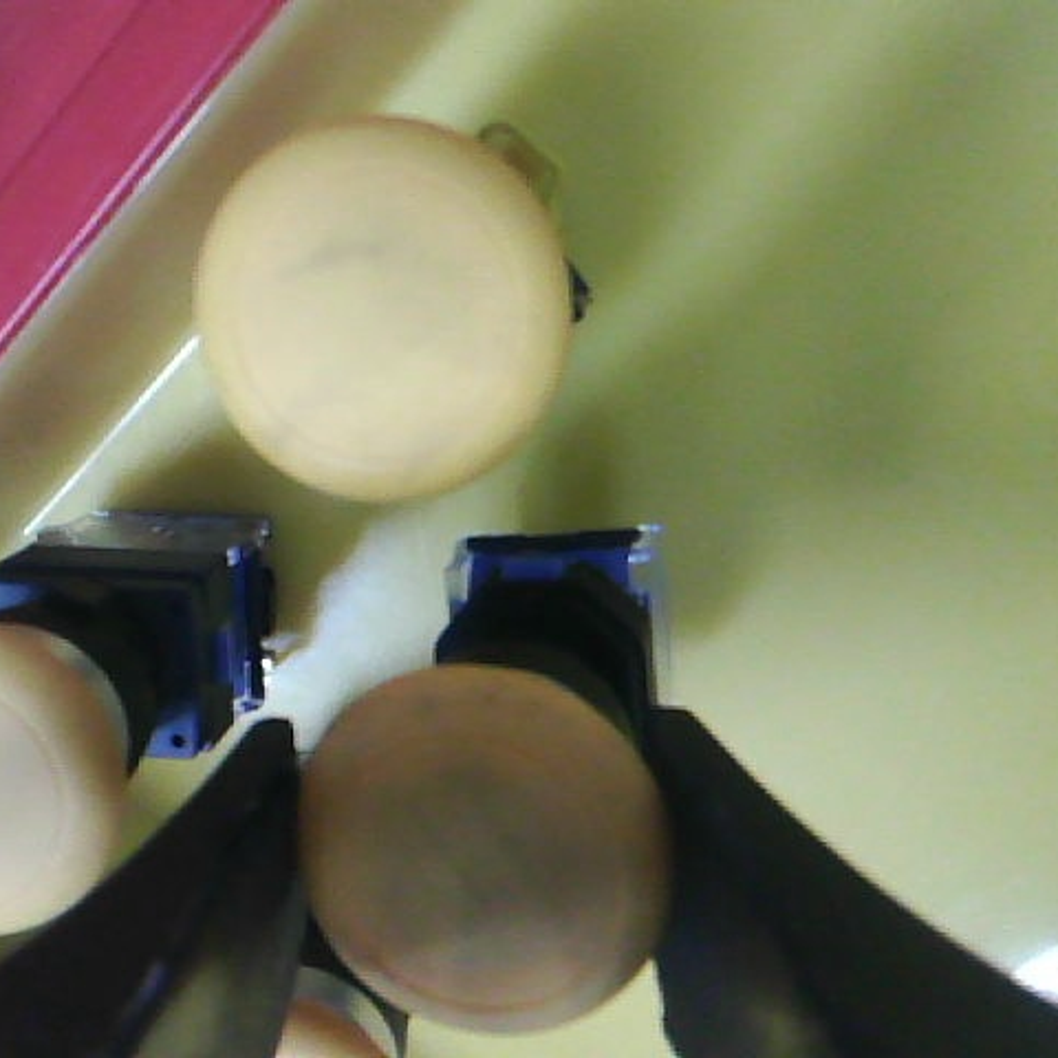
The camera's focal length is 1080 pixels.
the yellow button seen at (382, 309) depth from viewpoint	4 inches.
